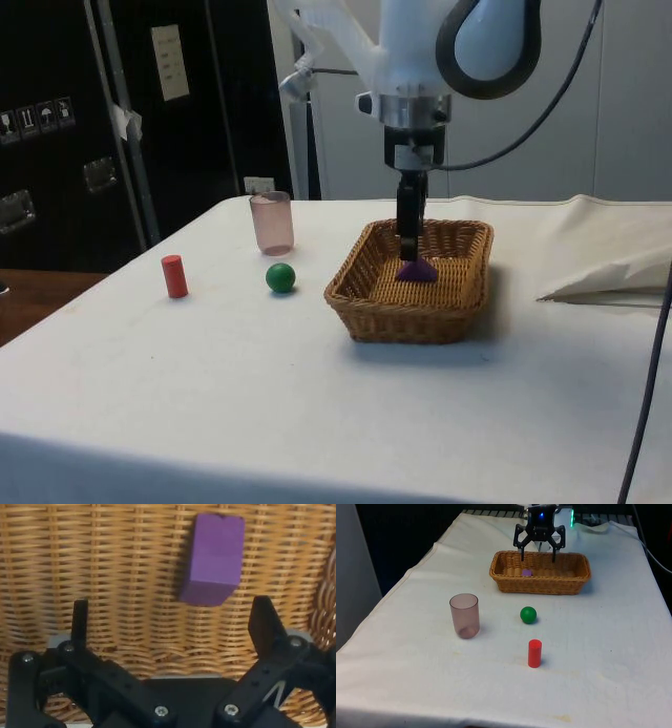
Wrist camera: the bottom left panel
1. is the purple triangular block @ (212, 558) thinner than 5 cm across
Yes.
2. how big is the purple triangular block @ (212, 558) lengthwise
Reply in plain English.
The longest side of the purple triangular block @ (212, 558) is approximately 6 cm.
